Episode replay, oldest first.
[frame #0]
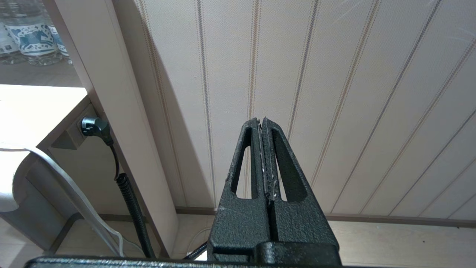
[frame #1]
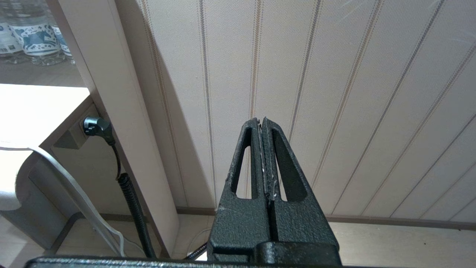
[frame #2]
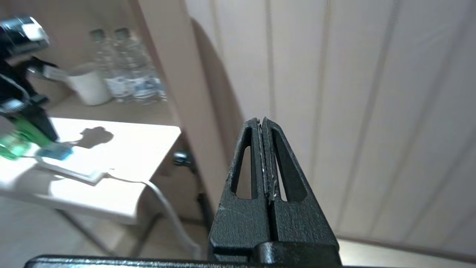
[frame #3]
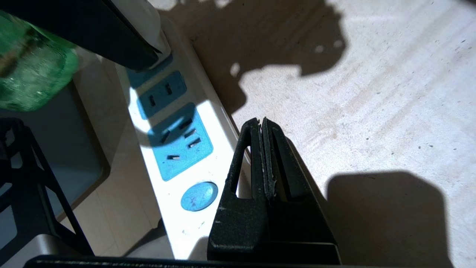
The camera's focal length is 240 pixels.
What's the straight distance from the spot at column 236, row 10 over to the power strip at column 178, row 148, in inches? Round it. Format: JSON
{"answer_in": 5}
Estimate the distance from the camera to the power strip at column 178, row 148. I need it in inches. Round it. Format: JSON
{"answer_in": 5}
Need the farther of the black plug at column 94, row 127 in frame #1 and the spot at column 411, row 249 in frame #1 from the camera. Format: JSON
{"answer": "spot at column 411, row 249 in frame #1"}
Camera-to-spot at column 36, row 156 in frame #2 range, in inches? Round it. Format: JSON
{"answer_in": 18}
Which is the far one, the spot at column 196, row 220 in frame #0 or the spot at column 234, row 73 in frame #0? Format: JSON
{"answer": "spot at column 196, row 220 in frame #0"}
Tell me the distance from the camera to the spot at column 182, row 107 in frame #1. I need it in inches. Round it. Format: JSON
{"answer_in": 27}
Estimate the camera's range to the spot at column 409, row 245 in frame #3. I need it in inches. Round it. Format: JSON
{"answer_in": 4}
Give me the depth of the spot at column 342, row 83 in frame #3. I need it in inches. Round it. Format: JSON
{"answer_in": 5}
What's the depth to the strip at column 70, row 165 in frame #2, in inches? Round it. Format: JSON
{"answer_in": 18}
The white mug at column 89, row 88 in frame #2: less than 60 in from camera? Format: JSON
{"answer": true}
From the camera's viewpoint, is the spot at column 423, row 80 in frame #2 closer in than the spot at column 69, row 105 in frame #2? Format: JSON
{"answer": true}
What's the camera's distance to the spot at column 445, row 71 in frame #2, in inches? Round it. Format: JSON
{"answer_in": 20}
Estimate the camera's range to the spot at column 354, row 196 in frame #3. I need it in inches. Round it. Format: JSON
{"answer_in": 5}
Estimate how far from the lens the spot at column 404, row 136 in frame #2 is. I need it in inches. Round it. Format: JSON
{"answer_in": 25}
